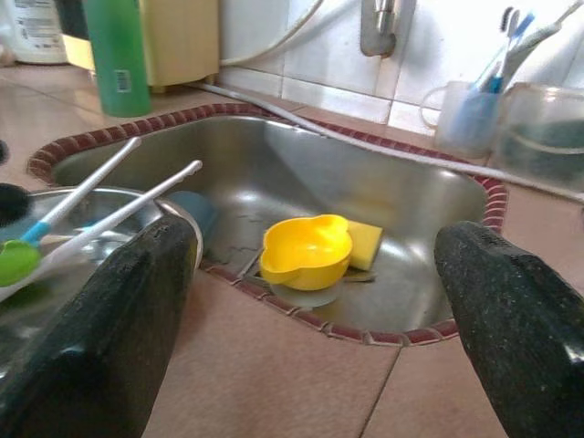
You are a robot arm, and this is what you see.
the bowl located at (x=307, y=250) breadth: 10 centimeters
